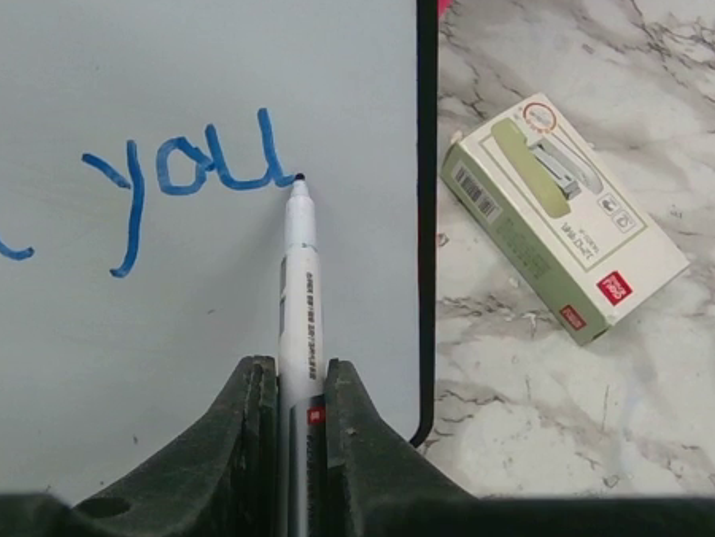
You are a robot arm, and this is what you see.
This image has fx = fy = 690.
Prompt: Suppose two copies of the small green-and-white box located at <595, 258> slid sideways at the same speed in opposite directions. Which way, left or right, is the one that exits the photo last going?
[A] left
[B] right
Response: [A] left

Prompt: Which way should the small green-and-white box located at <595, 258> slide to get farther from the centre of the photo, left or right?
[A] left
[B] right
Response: [B] right

